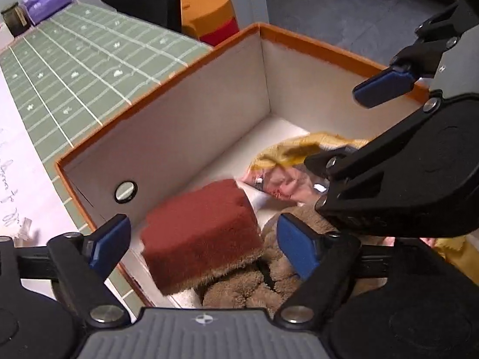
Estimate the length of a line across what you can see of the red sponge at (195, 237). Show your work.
Real size ≈ 6.4 cm
Endpoints: (144, 257), (254, 215)
Apparent size = √((254 - 144)² + (257 - 215)²) = 118 px
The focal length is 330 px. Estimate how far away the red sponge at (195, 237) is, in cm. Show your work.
Distance from the camera = focal length · real size / apparent size = 330 · 6.4 / 118 = 17.9 cm
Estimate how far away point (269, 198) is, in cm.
28.4
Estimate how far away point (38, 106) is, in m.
0.503
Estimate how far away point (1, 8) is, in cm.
80.5
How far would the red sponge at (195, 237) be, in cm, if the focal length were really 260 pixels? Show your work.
Distance from the camera = focal length · real size / apparent size = 260 · 6.4 / 118 = 14.1 cm
